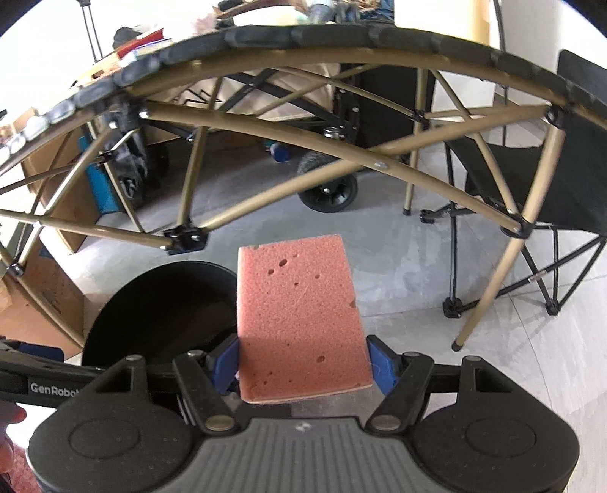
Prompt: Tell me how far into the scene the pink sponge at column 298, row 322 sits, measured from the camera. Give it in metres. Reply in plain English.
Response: From where the picture was taken, the pink sponge at column 298, row 322 is about 0.140 m away.

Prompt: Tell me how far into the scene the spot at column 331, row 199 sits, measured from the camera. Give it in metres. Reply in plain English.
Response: From where the picture was taken, the spot at column 331, row 199 is about 0.765 m away.

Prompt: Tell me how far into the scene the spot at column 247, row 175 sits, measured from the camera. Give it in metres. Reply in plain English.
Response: From where the picture was taken, the spot at column 247, row 175 is about 0.990 m away.

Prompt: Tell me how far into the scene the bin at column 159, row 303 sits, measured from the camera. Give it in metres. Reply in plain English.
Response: From where the picture was taken, the bin at column 159, row 303 is about 0.339 m away.

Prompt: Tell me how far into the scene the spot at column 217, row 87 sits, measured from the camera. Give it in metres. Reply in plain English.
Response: From where the picture was taken, the spot at column 217, row 87 is about 0.391 m away.

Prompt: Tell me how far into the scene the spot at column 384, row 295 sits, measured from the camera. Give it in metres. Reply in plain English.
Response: From where the picture was taken, the spot at column 384, row 295 is about 0.595 m away.

